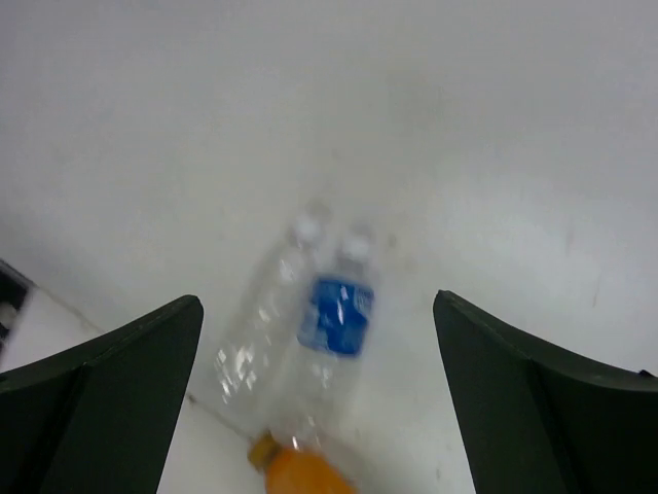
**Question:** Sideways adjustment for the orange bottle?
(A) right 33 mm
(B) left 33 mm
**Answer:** B

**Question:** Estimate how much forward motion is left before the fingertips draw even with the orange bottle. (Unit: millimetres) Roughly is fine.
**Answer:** 5 mm

